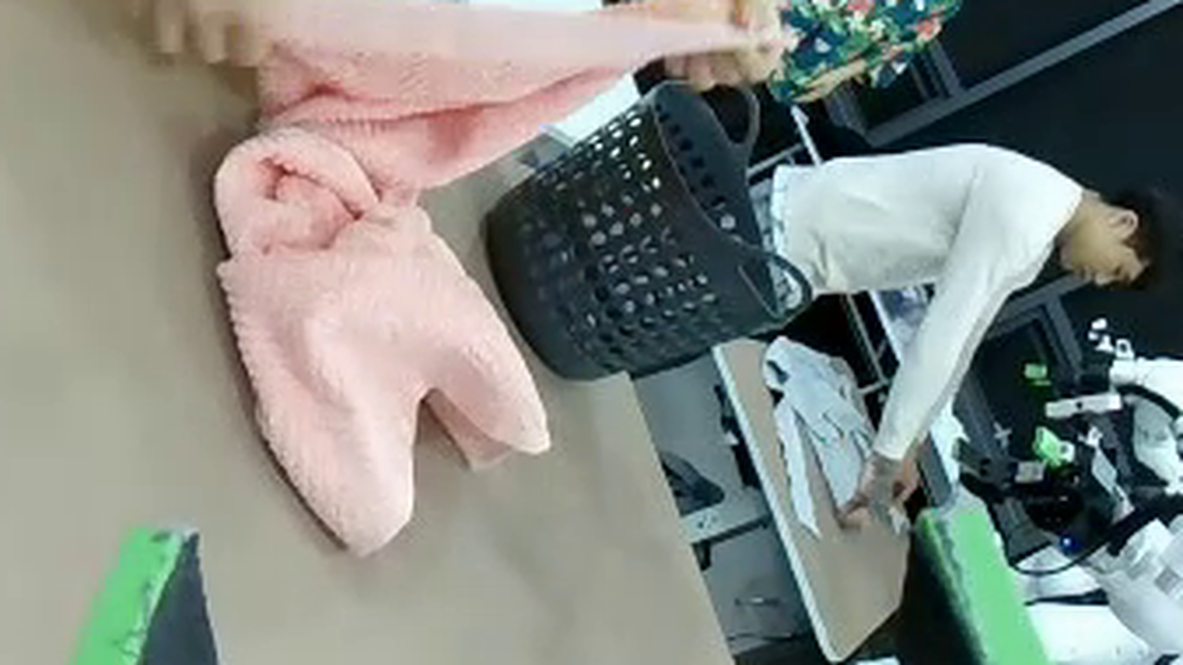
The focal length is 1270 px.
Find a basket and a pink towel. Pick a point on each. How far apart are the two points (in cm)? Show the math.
Basket: at (631, 264), depth ~ 105.8 cm
Pink towel: at (383, 92), depth ~ 79.7 cm
Gap in the image plane ~ 21.0 cm
Depth gap = 105.8 - 79.7 = 26.1 cm
Straight-line distance = sqrt(gap in the image plane**2 + depth gap**2) = sqrt(21.0**2 + 26.1**2) = 33.5 cm
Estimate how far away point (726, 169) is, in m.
1.223
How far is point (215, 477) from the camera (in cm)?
65.4
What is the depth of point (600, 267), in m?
1.068
